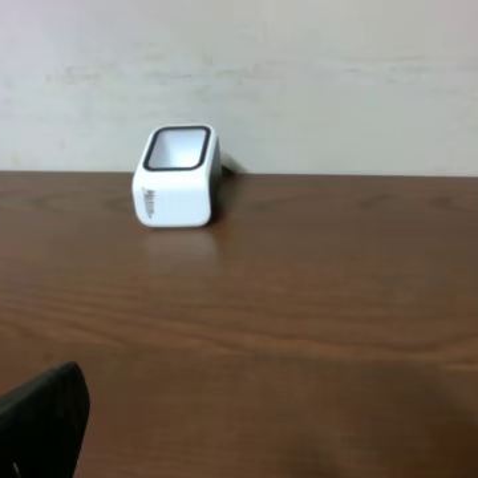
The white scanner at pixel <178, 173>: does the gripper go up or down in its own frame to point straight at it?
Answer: down
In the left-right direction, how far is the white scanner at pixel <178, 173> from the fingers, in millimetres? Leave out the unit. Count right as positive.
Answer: -129
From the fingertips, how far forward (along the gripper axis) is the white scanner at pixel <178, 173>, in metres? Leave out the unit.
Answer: 0.387
